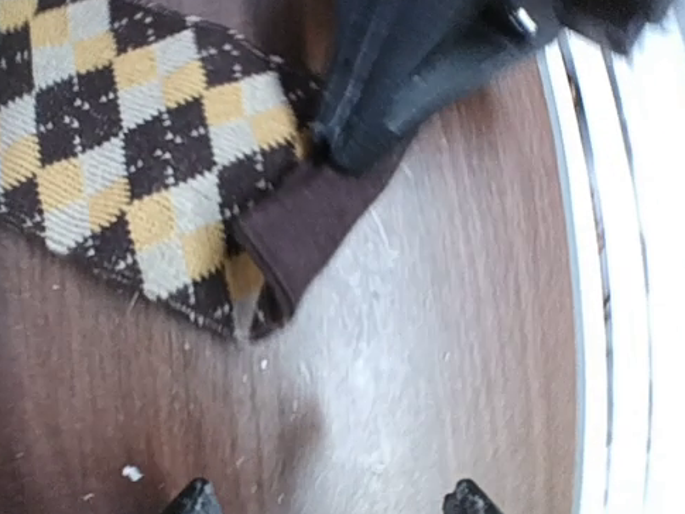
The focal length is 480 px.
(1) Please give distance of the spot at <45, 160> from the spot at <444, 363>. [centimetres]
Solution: Best guess: 12.9 cm.
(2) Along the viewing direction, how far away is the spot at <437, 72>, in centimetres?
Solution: The spot at <437, 72> sits about 11.9 cm away.
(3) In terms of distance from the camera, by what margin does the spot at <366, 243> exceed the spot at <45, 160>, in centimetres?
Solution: 3.3 cm farther.
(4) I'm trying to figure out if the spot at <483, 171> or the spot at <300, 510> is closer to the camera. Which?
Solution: The spot at <300, 510> is nearer the lens.
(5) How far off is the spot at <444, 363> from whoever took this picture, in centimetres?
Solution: The camera is 14.4 cm from the spot at <444, 363>.
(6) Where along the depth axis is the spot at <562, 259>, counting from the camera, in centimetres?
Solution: It's roughly 16.4 cm from the lens.
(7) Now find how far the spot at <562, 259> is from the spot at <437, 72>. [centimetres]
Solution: About 8.7 cm apart.
